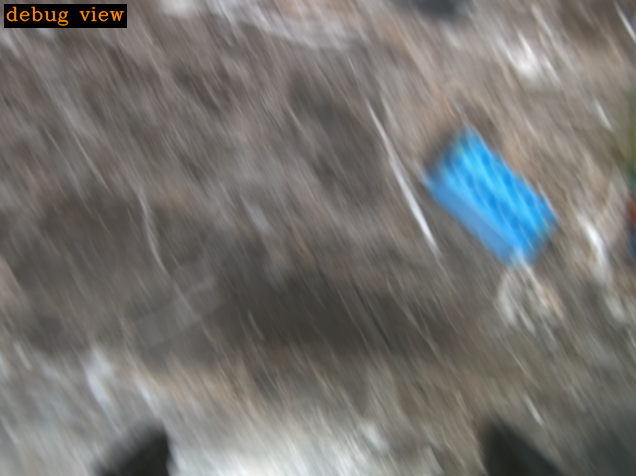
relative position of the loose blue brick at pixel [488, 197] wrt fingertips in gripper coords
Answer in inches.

3.5 in right / 1.4 in up / 4.1 in forward

